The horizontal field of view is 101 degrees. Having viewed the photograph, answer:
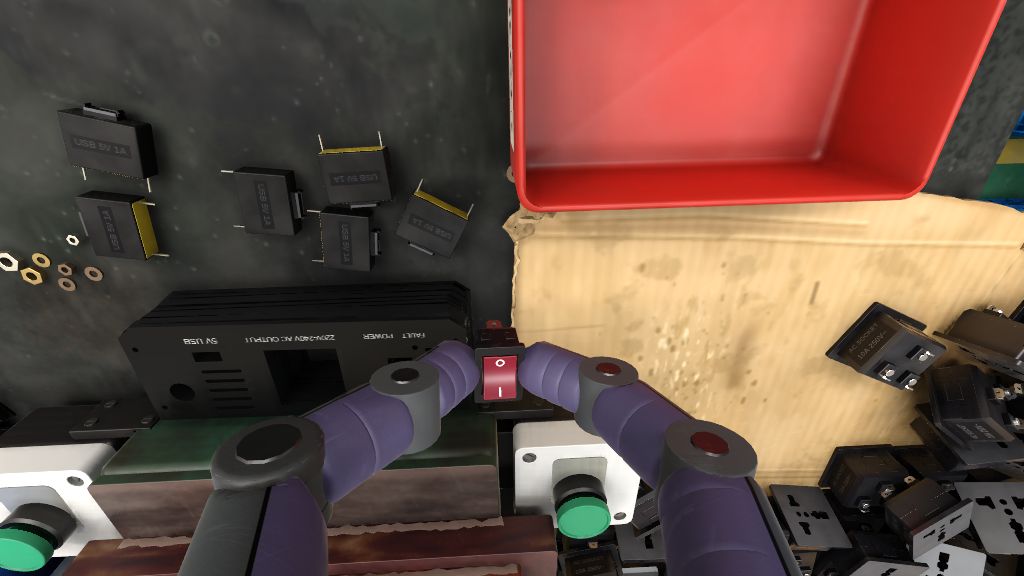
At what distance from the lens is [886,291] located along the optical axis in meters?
0.258

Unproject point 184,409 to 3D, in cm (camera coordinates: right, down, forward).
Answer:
(-17.6, 6.5, 23.0)

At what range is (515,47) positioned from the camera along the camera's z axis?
0.457 ft

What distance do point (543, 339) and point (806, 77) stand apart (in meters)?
0.186

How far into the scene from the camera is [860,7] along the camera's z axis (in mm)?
186

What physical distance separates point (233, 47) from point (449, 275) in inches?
5.55

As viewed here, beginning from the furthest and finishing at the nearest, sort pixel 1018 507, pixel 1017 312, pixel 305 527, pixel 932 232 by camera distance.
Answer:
pixel 1018 507 → pixel 1017 312 → pixel 932 232 → pixel 305 527

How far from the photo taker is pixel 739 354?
276 millimetres

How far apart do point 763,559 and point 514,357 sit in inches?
2.98

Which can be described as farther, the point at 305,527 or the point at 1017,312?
the point at 1017,312

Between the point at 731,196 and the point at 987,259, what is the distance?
21.0cm

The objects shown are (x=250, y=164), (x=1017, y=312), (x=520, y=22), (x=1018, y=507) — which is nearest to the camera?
(x=520, y=22)

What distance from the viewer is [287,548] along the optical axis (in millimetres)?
62

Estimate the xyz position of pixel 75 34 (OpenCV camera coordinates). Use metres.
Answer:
(-0.183, -0.106, 0.180)

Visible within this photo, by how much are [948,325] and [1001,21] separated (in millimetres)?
174

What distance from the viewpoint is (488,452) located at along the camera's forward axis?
0.220 m

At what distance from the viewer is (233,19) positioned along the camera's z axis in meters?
0.180

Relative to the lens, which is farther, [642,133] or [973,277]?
[973,277]

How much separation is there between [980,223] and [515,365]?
11.42 inches

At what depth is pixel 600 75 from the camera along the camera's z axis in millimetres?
194

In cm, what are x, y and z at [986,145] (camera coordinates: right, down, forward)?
(24.7, -7.4, 22.2)

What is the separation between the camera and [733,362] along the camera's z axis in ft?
0.914

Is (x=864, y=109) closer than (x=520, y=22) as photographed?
No
